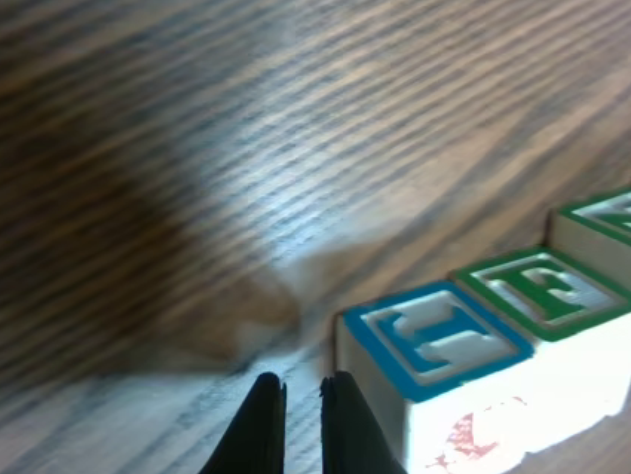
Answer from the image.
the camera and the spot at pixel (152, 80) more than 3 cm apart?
Yes
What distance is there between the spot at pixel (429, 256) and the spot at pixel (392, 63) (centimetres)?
Around 4.4 cm, point to point.
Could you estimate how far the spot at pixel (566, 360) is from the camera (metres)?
The depth is 0.094 m.
